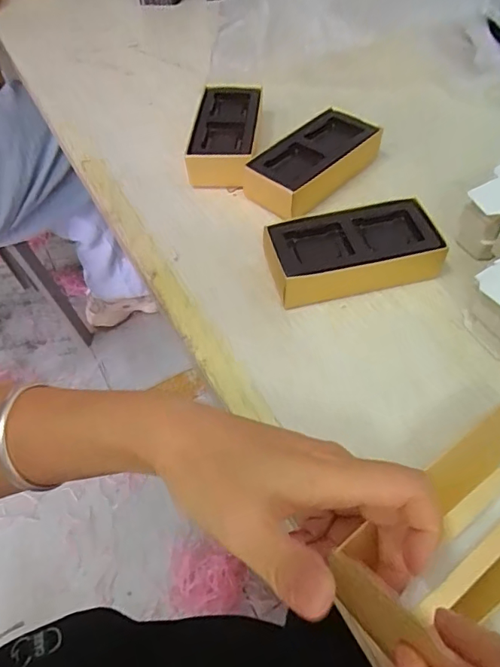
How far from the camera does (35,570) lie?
97.3cm

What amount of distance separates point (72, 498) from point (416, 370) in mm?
869

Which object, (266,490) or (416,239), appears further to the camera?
(416,239)

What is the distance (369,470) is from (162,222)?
0.285 m

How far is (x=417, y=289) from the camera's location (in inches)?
13.94

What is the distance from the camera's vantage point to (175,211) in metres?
0.421

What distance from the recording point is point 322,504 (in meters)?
0.203

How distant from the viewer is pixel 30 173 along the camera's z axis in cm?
80.1

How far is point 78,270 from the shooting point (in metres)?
1.350

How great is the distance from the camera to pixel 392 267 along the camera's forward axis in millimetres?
332

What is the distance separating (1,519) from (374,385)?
926mm

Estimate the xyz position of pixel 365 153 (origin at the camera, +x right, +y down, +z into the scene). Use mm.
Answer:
(96, -149, 413)

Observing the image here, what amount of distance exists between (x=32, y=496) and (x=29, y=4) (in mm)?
832

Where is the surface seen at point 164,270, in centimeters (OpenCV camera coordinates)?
(-6.4, -4.7, 37.4)

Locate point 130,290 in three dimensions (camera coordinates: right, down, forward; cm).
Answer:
(-26.4, -9.6, 110.6)

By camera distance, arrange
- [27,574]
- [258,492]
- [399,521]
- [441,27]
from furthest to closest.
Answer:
[27,574]
[441,27]
[399,521]
[258,492]

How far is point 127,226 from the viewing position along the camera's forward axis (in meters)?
0.413

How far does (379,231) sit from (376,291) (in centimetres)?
4.2

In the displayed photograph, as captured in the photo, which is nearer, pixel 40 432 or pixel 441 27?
pixel 40 432

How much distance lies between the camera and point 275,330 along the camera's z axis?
339mm

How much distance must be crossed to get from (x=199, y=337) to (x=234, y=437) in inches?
4.88

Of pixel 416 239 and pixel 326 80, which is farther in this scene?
pixel 326 80

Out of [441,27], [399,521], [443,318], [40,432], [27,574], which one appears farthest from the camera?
[27,574]
